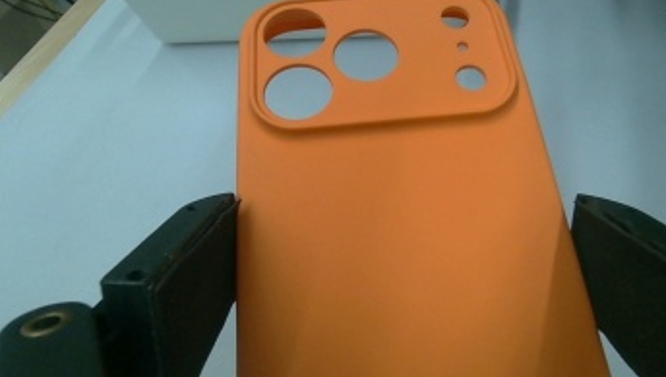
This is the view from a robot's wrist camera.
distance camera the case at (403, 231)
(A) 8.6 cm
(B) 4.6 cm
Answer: A
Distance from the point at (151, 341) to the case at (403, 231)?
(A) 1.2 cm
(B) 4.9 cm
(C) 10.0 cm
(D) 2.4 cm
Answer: B
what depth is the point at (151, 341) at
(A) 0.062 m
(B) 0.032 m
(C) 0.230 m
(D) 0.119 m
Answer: A
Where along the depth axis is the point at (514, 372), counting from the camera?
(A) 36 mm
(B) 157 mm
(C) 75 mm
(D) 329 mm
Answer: C
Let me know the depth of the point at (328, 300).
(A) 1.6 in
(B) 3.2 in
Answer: B
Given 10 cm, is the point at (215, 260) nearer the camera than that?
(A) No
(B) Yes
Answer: B
